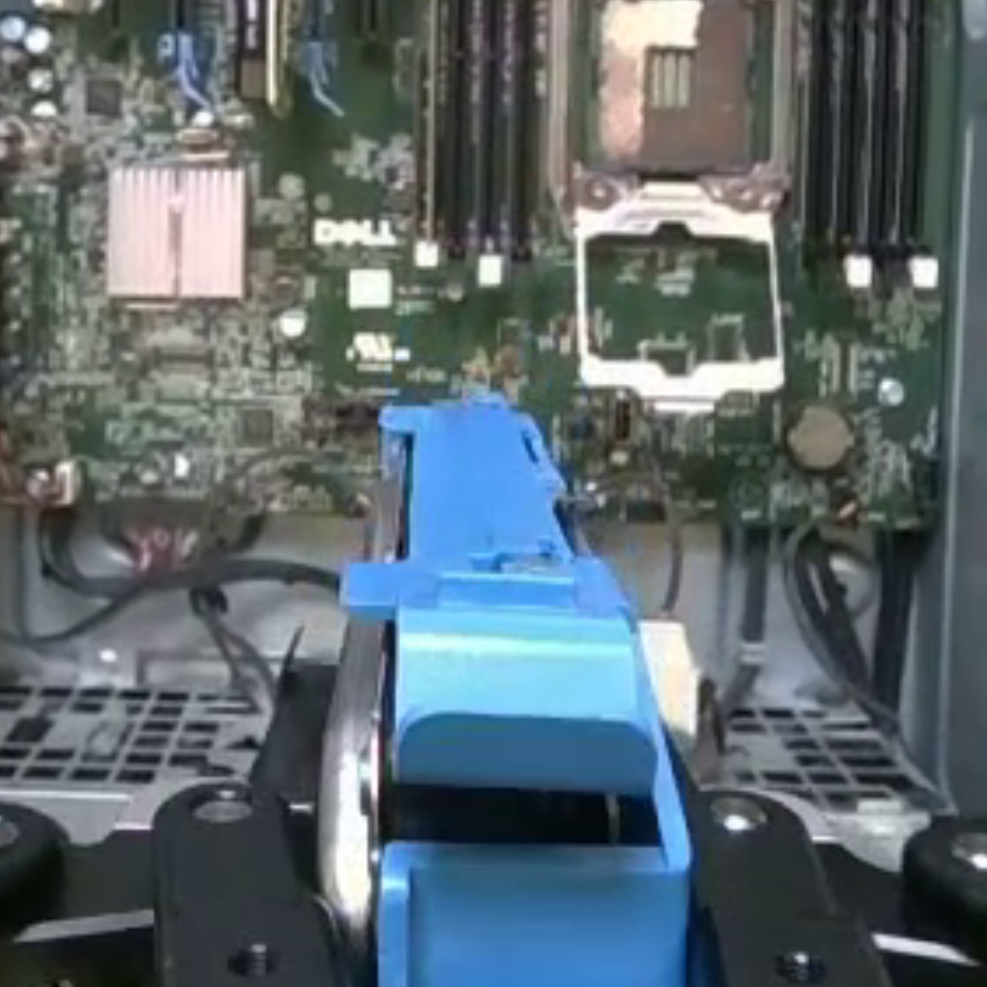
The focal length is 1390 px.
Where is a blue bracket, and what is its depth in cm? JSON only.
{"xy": [533, 957], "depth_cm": 10.1}
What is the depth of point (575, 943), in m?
0.10
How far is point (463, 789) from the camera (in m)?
0.11
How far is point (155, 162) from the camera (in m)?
0.45
